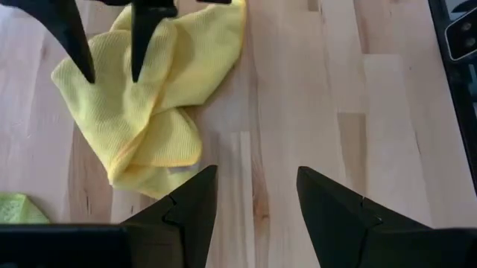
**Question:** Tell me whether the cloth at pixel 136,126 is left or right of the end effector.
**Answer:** left

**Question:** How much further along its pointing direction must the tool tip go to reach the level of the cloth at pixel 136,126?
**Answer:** around 0.102 meters

